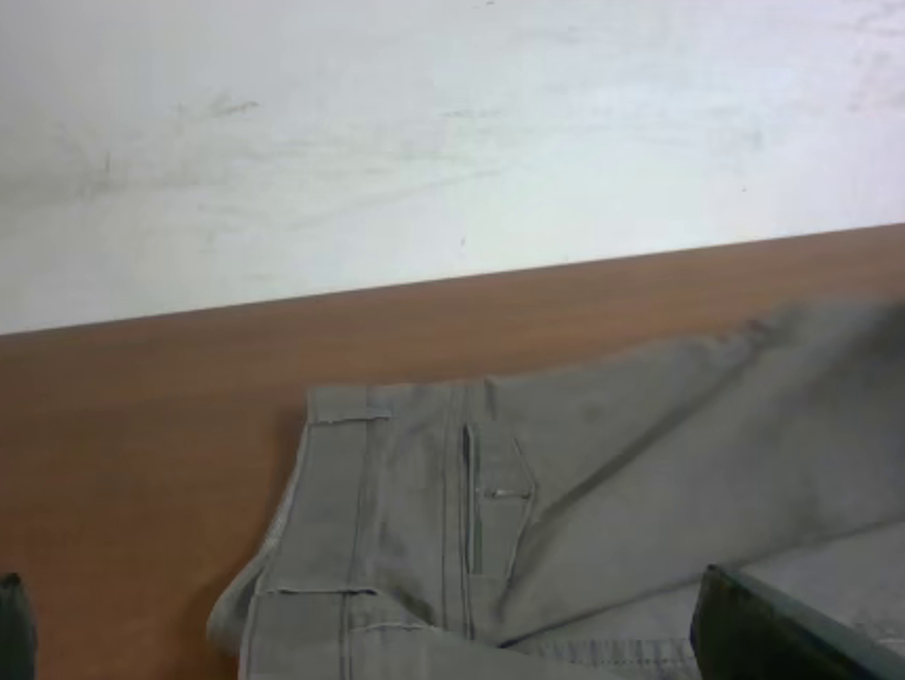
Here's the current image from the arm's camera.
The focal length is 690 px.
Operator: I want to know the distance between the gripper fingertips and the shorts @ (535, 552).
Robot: 0.259 metres
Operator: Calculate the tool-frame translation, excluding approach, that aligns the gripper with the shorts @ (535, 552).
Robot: right: 0.081 metres and down: 0.157 metres
